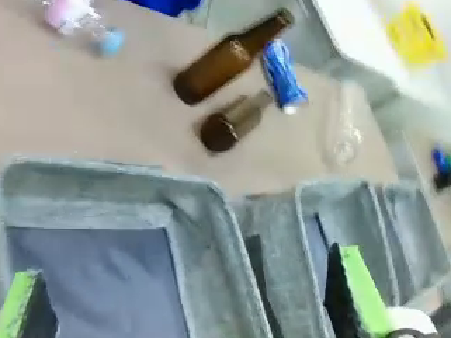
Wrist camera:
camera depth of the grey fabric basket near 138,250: 52.4 cm.
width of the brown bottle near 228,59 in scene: 4.8 cm.
